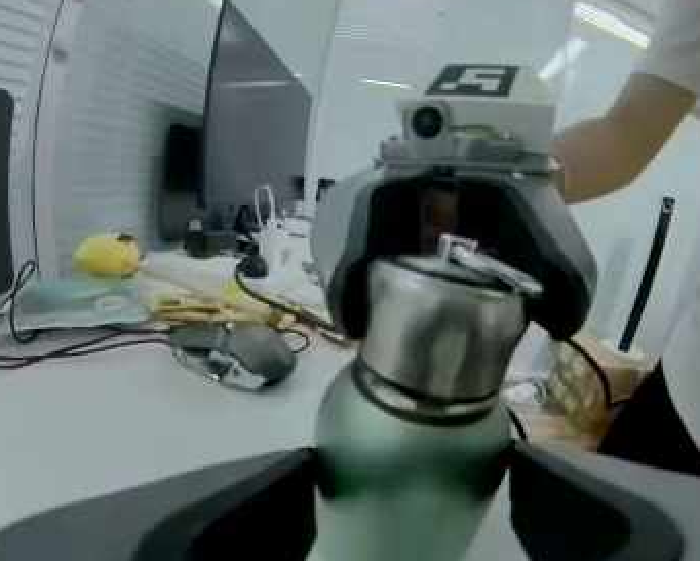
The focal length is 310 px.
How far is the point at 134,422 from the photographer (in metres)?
0.19

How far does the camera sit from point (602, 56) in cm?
112.6

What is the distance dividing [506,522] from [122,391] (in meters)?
0.28

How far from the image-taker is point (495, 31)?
122.4 cm

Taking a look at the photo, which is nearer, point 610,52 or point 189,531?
point 189,531

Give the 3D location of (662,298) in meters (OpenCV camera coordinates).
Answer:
(1.875, 0.086, 1.304)

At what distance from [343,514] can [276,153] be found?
2.828 feet

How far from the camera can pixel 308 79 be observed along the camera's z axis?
1.28 meters

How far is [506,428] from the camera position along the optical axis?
0.07 meters

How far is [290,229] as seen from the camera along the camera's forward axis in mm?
1018

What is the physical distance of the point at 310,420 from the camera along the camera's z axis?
0.21 m

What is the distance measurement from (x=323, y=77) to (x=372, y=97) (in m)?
0.27

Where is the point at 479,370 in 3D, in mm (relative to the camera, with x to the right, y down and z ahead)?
(29, 20, 63)

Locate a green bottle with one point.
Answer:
(413, 490)

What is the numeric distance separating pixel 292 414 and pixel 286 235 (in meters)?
0.32

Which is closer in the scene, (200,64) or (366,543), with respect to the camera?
(366,543)

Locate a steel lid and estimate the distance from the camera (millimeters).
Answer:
[444, 323], 61 millimeters

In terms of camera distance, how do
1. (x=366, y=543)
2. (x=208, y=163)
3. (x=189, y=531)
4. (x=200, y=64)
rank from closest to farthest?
(x=189, y=531) → (x=366, y=543) → (x=208, y=163) → (x=200, y=64)

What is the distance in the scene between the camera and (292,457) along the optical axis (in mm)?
78
